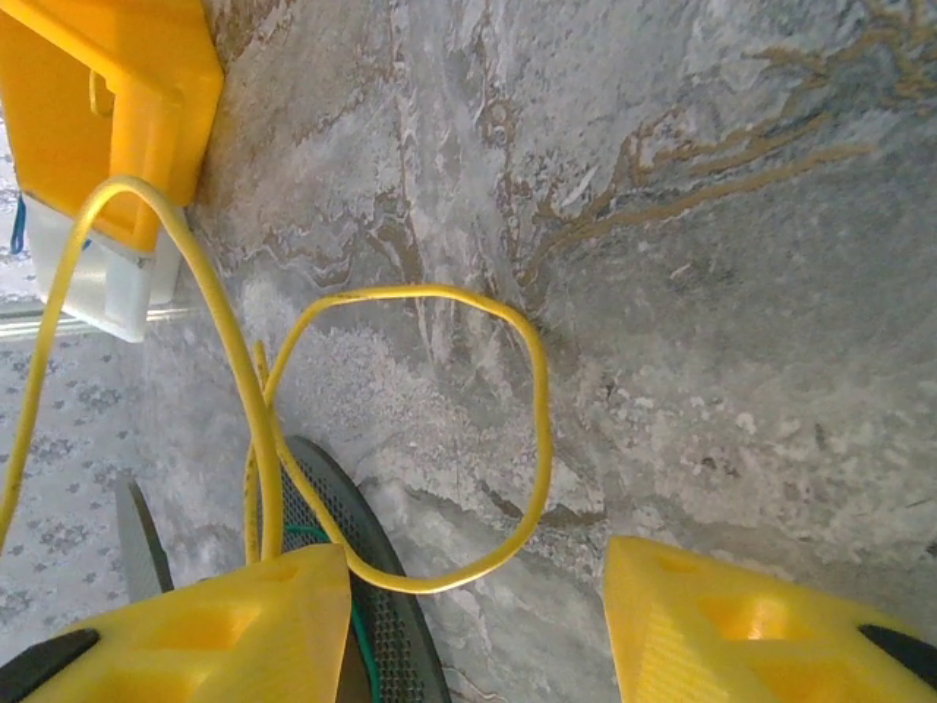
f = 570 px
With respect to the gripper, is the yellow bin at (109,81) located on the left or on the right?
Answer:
left
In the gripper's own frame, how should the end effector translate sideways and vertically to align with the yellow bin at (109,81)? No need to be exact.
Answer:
left 0.14 m, up 0.07 m
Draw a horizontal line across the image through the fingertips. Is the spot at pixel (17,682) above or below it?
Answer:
below
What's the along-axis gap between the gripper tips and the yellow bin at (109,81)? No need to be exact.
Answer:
approx. 0.18 m
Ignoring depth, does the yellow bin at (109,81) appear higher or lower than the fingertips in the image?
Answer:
higher
